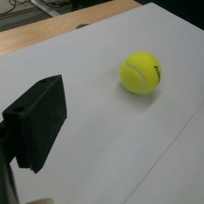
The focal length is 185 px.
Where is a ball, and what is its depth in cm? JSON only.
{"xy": [140, 71], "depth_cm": 26.5}
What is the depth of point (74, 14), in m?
0.491
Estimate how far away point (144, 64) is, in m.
0.265
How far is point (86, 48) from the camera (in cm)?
36.4
